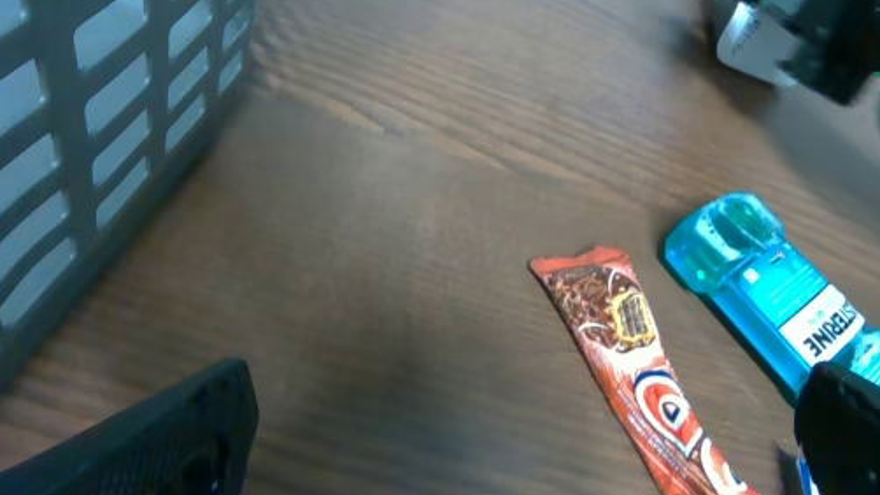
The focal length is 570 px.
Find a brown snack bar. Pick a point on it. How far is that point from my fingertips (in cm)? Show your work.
Where the fingertips would meet: pixel (516, 394), depth ≈ 9.5 cm
Brown snack bar: pixel (591, 281), depth ≈ 26.8 cm
Ahead = object depth - fingertip depth = 26.8 - 9.5 = 17.3 cm
Right of the fingertips ≈ 3.3 cm
Down from the fingertips ≈ 0.8 cm
Straight-line distance = sqrt(ahead^2 + right^2 + down^2) = sqrt(17.3^2 + 3.3^2 + 0.8^2) = 17.6 cm
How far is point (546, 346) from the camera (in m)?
0.26
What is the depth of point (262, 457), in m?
0.19
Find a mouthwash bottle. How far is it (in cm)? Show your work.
Pixel: (731, 255)
Edge pixels: (755, 352), (828, 281)
Size in the image = sqrt((828 - 755)^2 + (352 - 281)^2) = 102 px
True size ≈ 5.4 cm
Depth = focal length * true size / size in the image = 570 * 5.4 / 102 = 30.2 cm
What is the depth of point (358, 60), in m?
0.34
